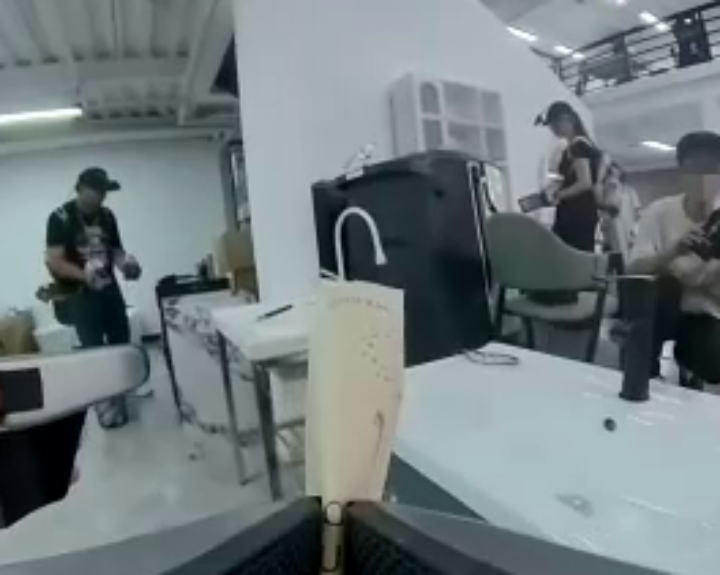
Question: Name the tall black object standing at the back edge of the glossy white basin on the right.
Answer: It is a black faucet.

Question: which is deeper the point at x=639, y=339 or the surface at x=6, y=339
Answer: the surface at x=6, y=339

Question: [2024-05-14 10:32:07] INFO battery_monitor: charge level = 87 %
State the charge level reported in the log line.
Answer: 87 %

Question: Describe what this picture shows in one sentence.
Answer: A gripper holds a pale tan packet upright in a bright indoor workspace with a white sink, a black faucet, a chair, tables and three people wearing caps in the background.

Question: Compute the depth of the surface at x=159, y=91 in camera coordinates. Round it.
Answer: 3.7 m

